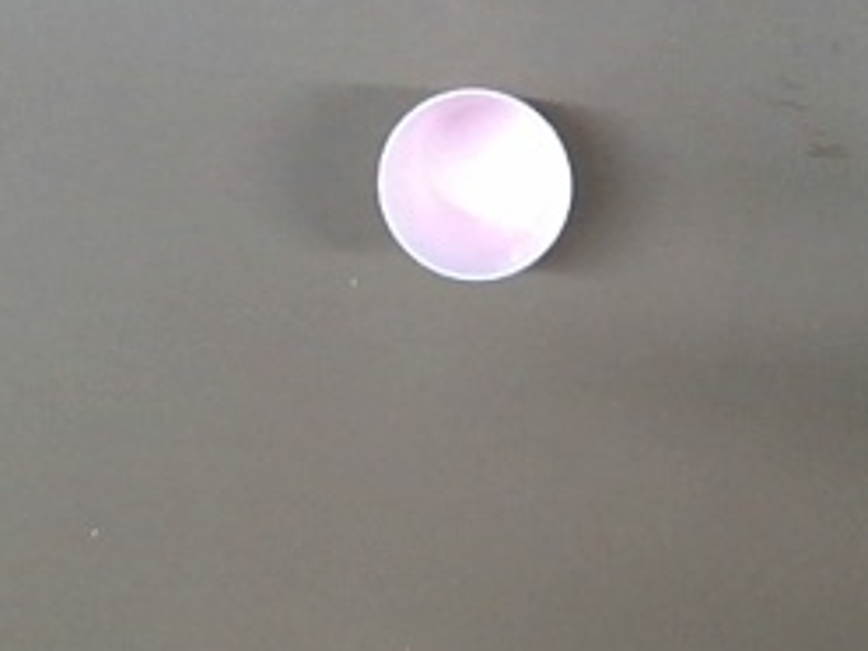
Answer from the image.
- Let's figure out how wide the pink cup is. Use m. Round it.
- 0.08 meters
